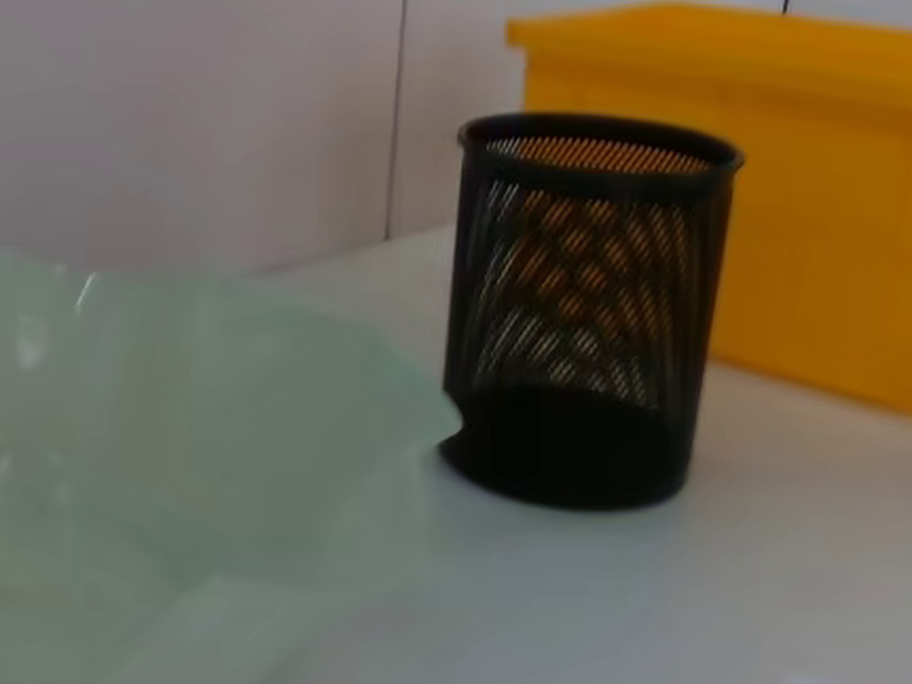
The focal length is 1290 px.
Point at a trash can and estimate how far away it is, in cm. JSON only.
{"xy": [578, 411], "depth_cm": 37.0}
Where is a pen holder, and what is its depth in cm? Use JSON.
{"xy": [589, 306], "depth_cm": 36.0}
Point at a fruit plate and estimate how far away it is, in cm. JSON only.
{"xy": [314, 411], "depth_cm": 36.3}
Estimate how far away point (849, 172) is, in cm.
44.4
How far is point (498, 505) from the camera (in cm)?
38.0
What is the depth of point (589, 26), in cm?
54.6
